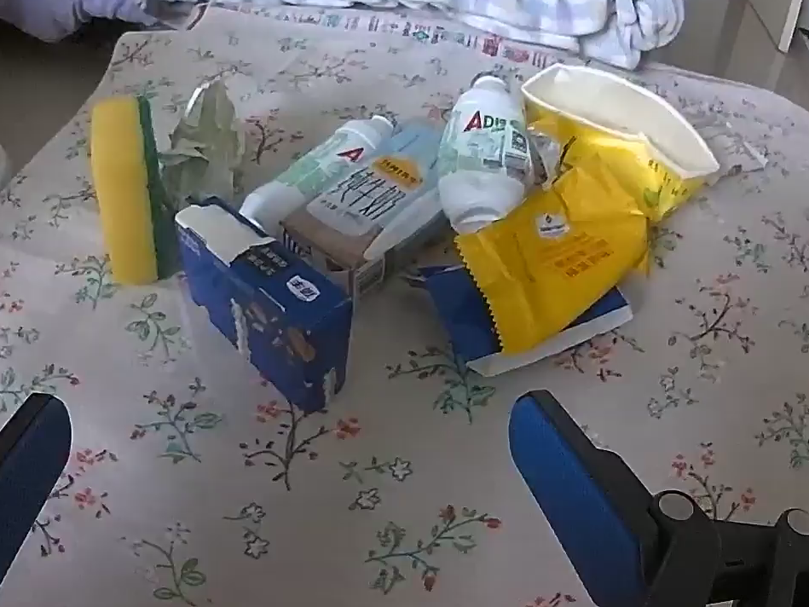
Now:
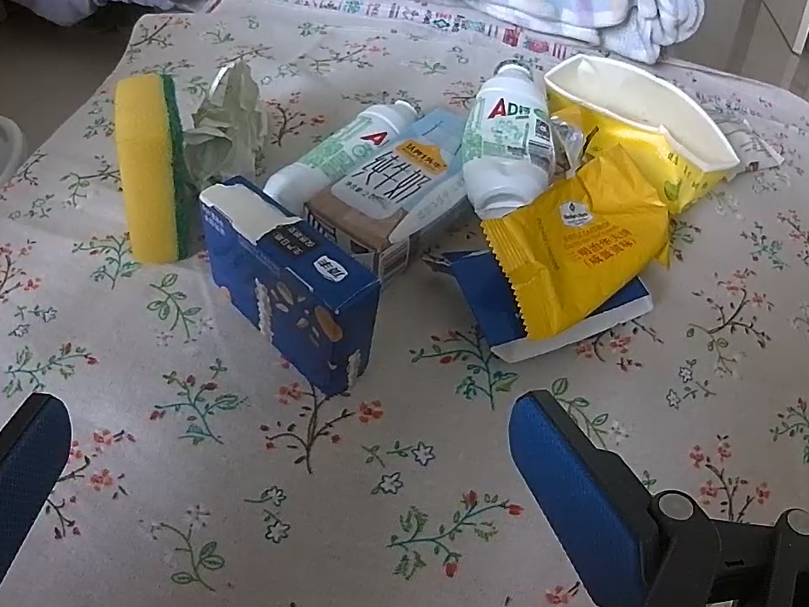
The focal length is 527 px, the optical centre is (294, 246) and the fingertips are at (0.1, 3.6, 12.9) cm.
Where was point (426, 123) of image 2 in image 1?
[403, 137]
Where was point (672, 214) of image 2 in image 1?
[652, 221]
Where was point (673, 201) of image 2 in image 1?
[652, 208]
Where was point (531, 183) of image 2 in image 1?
[507, 196]
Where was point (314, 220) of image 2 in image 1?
[290, 239]
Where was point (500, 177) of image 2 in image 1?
[475, 191]
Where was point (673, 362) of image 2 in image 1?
[655, 371]
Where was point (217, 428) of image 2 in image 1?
[197, 446]
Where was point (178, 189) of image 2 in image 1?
[155, 210]
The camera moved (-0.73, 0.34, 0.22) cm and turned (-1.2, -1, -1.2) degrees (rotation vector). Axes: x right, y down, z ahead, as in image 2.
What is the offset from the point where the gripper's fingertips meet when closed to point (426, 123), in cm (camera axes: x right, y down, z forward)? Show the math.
Same point in image 1: (403, 137)
Lens distortion: too large to triangulate
Depth ≈ 29.4 cm
Right of the camera ≈ 7.7 cm
Down from the camera ≈ -7.2 cm
Offset = (right, down, depth) - fingertips = (7.7, -7.2, 29.4) - (0.1, 3.6, 12.9) = (7.6, -10.8, 16.5) cm
Between the fingers? no
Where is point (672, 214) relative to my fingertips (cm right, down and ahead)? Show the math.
Same point in image 1: (652, 221)
Lens distortion: too large to triangulate
Depth ≈ 25.1 cm
Right of the camera ≈ 22.2 cm
Down from the camera ≈ -1.9 cm
Offset = (right, down, depth) - fingertips = (22.2, -1.9, 25.1) - (0.1, 3.6, 12.9) = (22.1, -5.5, 12.2) cm
Between the fingers? no
